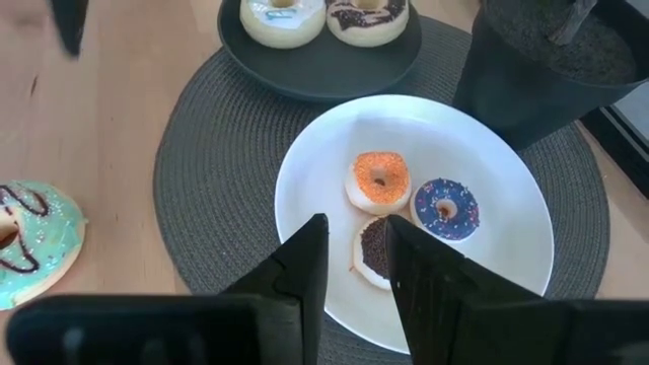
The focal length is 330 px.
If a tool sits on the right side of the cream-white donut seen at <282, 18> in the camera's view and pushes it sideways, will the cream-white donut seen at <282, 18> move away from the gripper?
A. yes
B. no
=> A
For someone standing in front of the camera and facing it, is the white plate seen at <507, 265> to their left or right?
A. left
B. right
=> A
